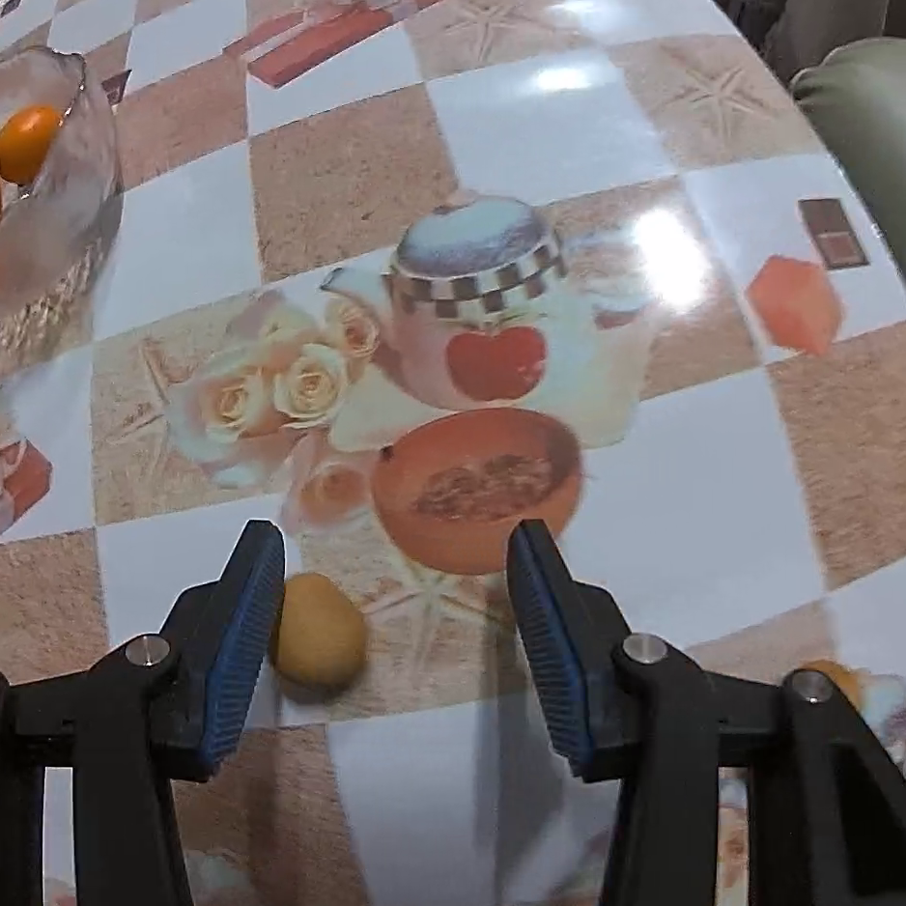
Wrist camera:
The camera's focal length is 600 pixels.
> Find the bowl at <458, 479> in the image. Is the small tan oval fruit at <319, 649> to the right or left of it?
Left
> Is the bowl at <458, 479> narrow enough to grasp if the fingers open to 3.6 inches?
Yes
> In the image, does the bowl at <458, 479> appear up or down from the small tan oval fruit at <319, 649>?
Up
